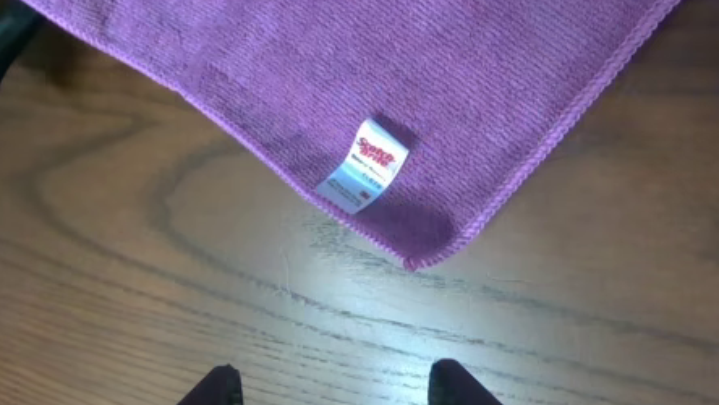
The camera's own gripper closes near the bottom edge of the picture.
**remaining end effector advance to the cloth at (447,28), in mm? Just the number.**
126

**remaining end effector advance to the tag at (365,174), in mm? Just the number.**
122

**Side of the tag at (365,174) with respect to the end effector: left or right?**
right

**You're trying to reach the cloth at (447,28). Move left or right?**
right

